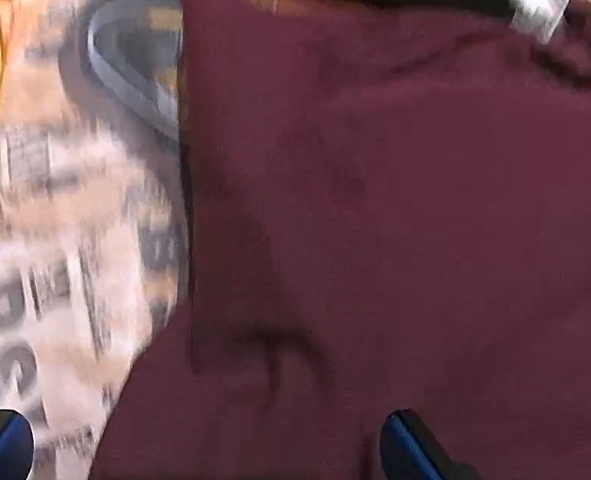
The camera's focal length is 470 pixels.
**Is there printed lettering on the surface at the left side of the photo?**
Yes, there is.

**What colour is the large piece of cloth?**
The cloth is a dark maroon.

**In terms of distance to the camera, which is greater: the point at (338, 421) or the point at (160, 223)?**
point at (160, 223)

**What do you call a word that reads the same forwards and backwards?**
A word that reads the same both ways is called a palindrome.

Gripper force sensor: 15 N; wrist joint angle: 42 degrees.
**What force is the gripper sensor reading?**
The gripper force sensor reads 15 N.

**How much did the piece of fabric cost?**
I can't tell the fabric's price from a photo.

